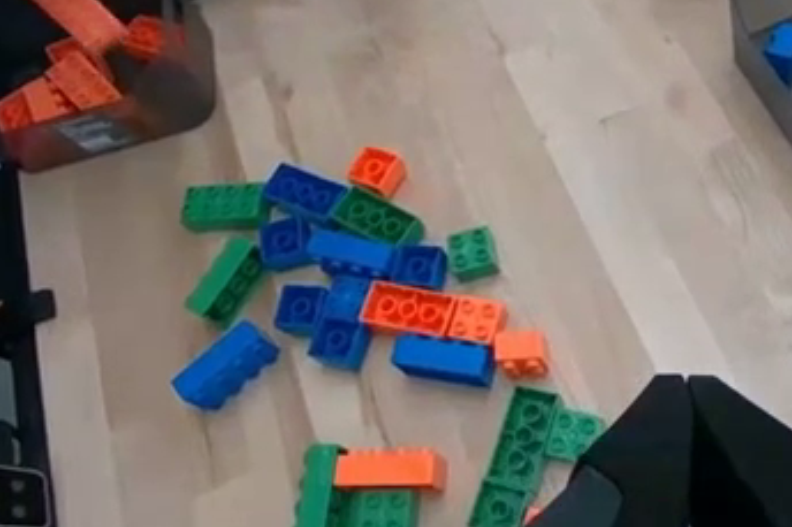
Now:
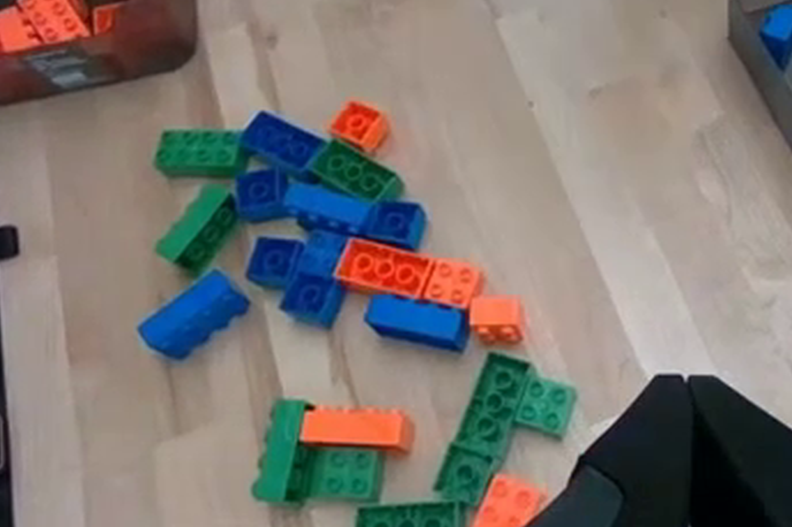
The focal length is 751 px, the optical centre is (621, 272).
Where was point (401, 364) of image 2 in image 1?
[430, 403]
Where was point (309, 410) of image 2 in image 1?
[342, 454]
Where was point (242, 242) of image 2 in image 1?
[269, 291]
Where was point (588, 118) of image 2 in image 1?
[599, 147]
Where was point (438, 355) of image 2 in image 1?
[466, 392]
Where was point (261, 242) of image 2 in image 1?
[287, 291]
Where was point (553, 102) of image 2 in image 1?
[564, 134]
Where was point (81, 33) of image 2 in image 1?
[112, 96]
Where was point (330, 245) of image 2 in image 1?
[354, 289]
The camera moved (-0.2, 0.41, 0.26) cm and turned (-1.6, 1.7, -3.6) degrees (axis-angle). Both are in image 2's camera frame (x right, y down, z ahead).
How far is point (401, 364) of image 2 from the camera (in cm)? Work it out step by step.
Same point in image 1: (430, 403)
Lens distortion: small
Without the rotation = (430, 403) rotated by (1.6, -1.7, 3.6) degrees = (400, 370)
Shift in y = 370 - 364 = 6 px, too small to triangulate
Depth by eye: about 51.6 cm
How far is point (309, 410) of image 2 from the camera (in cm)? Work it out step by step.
Same point in image 1: (342, 454)
Lens distortion: small
Without the rotation = (342, 454) rotated by (1.6, -1.7, 3.6) degrees = (308, 415)
Shift in y = 415 - 410 = 5 px, too small to triangulate
Depth by eye: about 47.7 cm
